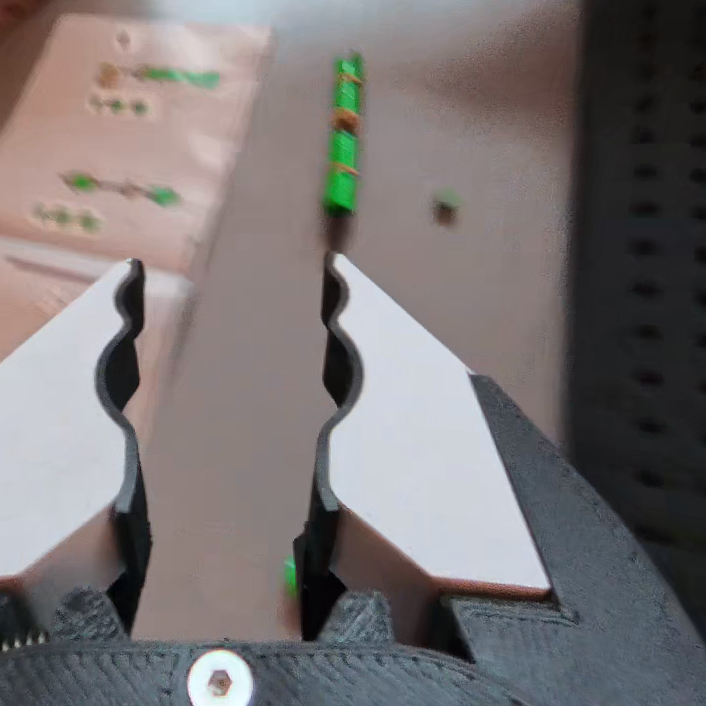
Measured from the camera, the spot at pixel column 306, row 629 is 26.0 cm away.
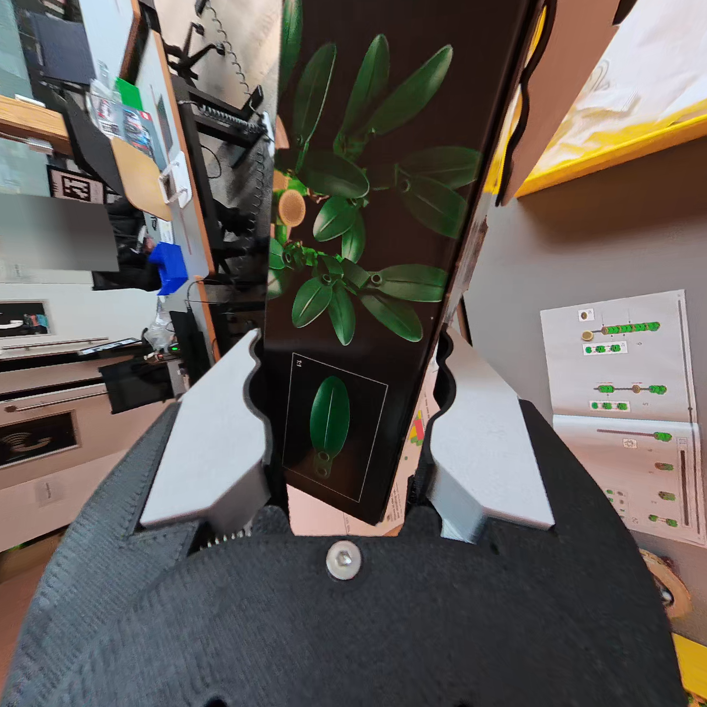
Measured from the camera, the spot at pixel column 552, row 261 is 51.7 cm away.
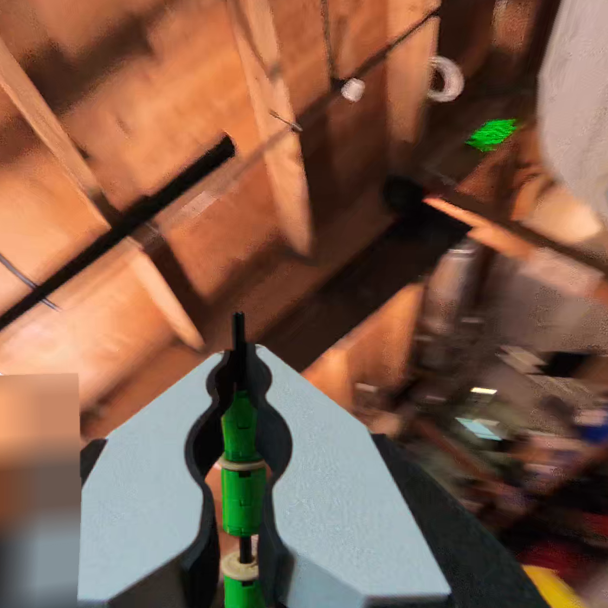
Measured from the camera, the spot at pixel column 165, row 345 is 364.9 cm away.
